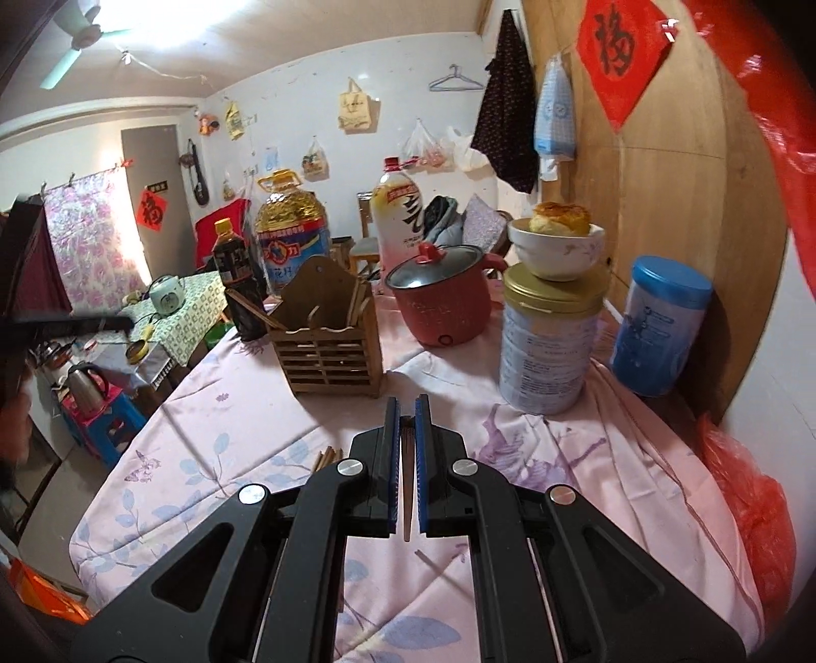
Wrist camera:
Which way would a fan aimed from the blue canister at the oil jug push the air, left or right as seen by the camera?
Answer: left
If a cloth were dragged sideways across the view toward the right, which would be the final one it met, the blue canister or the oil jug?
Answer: the blue canister
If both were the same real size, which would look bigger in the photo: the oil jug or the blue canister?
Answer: the blue canister
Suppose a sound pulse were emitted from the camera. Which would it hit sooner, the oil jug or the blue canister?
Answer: the blue canister
